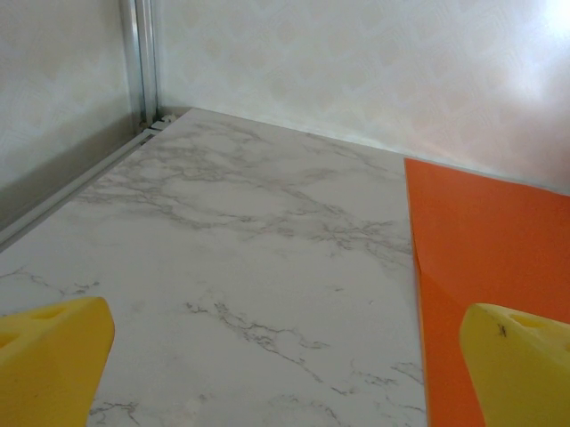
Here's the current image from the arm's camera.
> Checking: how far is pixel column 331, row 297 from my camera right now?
25.7 cm
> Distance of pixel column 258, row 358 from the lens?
21.1 cm
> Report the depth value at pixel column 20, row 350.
6.5 cm
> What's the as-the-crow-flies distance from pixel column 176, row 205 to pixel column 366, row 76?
28.5 cm
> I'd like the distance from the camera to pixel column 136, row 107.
49.6 cm
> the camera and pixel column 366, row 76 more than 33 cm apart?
yes
